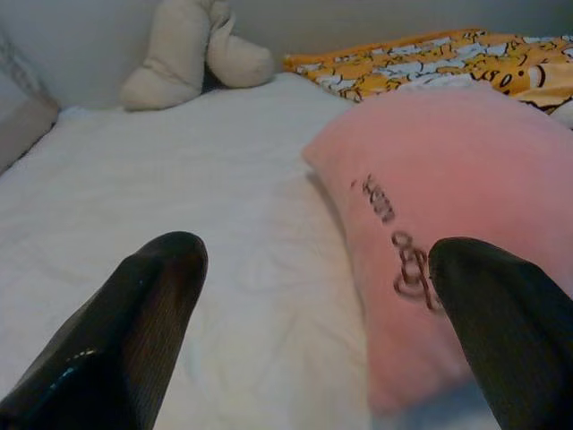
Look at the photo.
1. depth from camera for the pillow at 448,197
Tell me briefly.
The z-distance from the camera to the pillow at 448,197 is 25.9 cm.
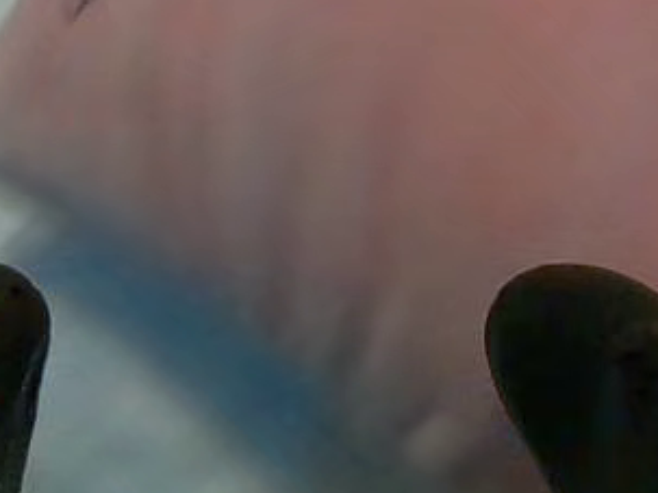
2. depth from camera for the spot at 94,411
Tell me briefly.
The z-distance from the camera to the spot at 94,411 is 23.4 cm.
